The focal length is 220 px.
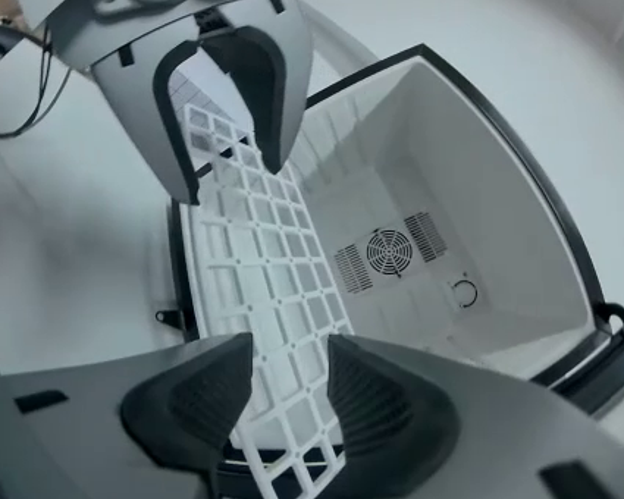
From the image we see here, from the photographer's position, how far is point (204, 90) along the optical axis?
2.253ft

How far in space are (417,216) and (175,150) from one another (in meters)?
0.408

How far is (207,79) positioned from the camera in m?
0.745

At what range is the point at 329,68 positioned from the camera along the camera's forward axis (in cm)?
102.4

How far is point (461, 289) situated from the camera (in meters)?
0.357

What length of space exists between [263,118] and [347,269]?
350 millimetres

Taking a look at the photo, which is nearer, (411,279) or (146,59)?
(146,59)

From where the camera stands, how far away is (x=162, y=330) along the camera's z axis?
0.265 metres

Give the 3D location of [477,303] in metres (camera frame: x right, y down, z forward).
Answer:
(0.287, 0.097, 0.344)

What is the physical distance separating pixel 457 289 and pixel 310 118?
0.367 meters

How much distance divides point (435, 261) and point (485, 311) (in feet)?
0.405

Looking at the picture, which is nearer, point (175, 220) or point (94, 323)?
point (94, 323)

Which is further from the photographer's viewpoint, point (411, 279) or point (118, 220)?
point (411, 279)

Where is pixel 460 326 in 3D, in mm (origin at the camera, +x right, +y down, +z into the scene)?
(251, 133, 342)

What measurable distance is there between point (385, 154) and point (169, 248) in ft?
1.442

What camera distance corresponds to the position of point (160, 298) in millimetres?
285

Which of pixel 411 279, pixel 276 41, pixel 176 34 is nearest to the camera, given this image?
pixel 176 34

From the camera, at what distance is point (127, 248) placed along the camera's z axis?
26.4 cm

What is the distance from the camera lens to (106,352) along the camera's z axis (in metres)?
0.187

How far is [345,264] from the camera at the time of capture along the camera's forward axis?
1.429ft

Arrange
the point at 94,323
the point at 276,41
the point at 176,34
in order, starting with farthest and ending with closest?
the point at 94,323 → the point at 276,41 → the point at 176,34

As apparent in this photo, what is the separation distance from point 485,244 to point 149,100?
1.358ft

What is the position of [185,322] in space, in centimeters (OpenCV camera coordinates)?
(-17.6, 10.7, 28.2)
